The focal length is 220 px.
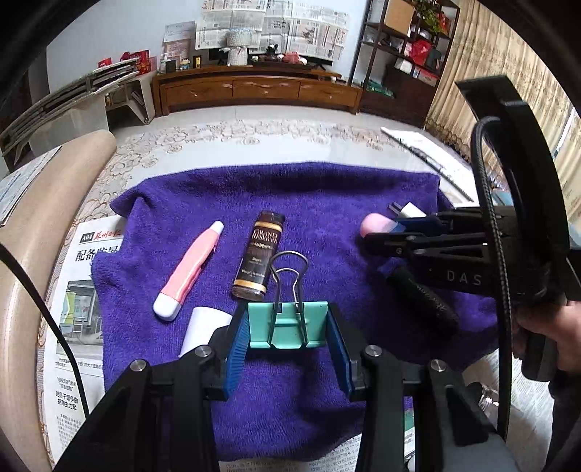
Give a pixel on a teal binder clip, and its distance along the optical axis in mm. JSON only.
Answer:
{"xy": [286, 325], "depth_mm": 112}

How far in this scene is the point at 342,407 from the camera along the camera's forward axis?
108 mm

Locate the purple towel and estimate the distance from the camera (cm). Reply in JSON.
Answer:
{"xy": [327, 204], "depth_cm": 21.8}

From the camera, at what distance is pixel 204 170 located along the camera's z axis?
0.592 ft

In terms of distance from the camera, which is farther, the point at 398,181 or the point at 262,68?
the point at 262,68

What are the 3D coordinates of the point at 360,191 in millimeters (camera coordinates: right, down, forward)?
(80, -67, 228)

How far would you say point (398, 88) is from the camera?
1.677 m

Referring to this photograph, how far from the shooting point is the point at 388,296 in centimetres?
16.2

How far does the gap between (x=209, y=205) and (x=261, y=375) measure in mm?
147

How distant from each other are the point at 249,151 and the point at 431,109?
2.851 meters

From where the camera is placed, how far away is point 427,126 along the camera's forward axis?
2.025m

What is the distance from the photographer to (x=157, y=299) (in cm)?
12.6

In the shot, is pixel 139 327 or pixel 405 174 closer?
pixel 139 327

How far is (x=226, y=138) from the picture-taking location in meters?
0.300

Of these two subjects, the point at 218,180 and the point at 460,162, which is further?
the point at 460,162

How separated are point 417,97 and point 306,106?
1362mm

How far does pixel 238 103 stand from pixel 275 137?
1660 millimetres

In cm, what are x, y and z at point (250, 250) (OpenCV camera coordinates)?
(-2.7, -0.2, 16.2)

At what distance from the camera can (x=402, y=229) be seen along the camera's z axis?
7.01 inches
